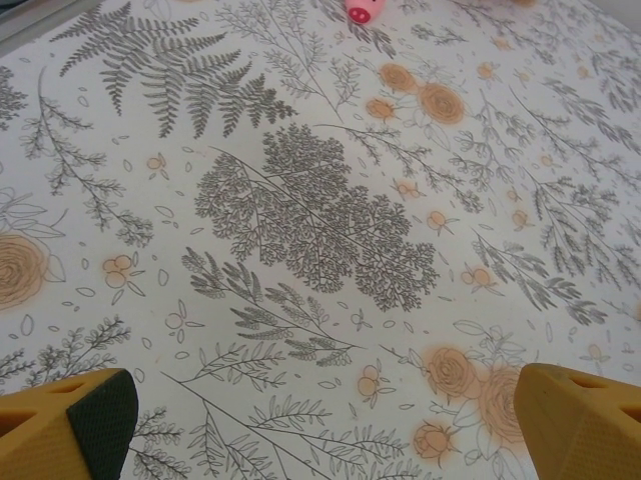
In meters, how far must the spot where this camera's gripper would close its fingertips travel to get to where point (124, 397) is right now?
0.046

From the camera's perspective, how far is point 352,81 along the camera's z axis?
0.970ft

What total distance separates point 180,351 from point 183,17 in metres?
0.232

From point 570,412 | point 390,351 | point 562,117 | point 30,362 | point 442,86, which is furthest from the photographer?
point 562,117

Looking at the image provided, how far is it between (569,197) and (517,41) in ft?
0.545

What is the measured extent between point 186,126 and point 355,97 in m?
0.123

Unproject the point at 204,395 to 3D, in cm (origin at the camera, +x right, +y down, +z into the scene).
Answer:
(-5.5, 7.6, 19.2)

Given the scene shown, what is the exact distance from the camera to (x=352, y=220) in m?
0.250

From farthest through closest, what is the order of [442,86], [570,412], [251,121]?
[442,86], [251,121], [570,412]

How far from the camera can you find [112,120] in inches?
9.27

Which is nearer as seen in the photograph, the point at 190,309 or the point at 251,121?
the point at 190,309

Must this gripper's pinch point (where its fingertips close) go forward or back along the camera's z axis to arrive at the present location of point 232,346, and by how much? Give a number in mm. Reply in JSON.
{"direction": "forward", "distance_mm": 111}

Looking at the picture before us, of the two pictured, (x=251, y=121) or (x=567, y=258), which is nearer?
(x=251, y=121)

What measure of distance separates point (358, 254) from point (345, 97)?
12.2cm

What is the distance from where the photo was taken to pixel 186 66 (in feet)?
0.864

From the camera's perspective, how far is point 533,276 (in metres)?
0.269

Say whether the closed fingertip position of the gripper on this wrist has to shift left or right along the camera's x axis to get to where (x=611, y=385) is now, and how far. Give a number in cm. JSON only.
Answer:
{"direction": "right", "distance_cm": 5.6}

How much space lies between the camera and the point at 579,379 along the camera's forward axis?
0.080 m

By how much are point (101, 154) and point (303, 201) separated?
0.121m

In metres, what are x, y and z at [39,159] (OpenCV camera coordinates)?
(-0.153, -0.045, 0.216)

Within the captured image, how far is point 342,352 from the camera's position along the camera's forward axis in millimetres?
217

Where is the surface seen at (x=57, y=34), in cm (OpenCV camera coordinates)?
(-16.5, -13.1, 24.8)

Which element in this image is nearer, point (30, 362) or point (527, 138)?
point (30, 362)

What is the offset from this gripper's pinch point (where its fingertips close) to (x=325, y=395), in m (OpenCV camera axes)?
(0.003, 0.047, 0.112)

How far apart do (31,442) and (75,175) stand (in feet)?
0.625

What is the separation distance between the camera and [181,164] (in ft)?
0.773

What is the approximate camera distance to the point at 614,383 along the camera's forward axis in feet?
0.256
